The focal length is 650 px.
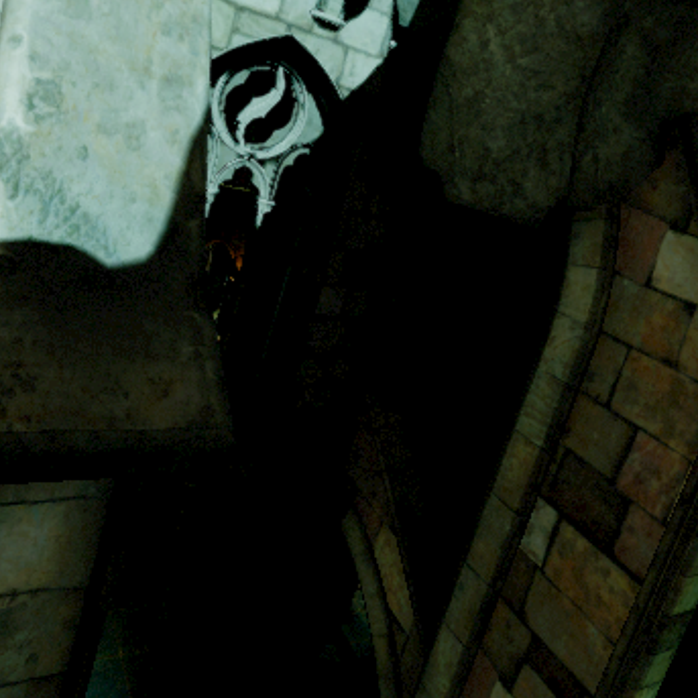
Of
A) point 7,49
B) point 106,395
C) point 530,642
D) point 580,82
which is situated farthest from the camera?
point 530,642

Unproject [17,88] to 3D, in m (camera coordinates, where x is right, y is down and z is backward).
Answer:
(-1.29, -1.02, -2.42)

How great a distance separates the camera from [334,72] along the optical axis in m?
7.93

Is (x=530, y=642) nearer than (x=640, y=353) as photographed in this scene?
No

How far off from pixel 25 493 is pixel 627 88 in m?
6.13

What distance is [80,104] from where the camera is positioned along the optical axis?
2.55 m

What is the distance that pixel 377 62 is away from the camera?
8.16 metres

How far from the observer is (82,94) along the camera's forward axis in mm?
2560

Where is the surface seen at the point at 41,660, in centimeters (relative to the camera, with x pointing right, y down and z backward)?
(-131, 129, -310)

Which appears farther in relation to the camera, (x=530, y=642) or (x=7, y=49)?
(x=530, y=642)

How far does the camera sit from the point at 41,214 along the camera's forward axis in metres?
2.42

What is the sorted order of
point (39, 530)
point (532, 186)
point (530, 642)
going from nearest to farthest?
point (39, 530) < point (532, 186) < point (530, 642)

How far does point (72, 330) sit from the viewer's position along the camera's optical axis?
227 centimetres

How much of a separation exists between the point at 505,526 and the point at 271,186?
516 centimetres

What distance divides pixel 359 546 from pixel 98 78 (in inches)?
348

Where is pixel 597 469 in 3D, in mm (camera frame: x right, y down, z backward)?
(2577, 1169, -6976)

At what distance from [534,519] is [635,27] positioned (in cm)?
534

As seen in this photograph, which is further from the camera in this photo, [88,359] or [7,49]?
[7,49]

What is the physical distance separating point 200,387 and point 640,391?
5.39 meters

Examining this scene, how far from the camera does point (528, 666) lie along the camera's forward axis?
7.71 metres

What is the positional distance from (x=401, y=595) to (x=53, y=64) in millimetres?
8562

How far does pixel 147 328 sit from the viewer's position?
2.43 meters

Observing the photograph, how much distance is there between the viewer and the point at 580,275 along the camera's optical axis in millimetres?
7041
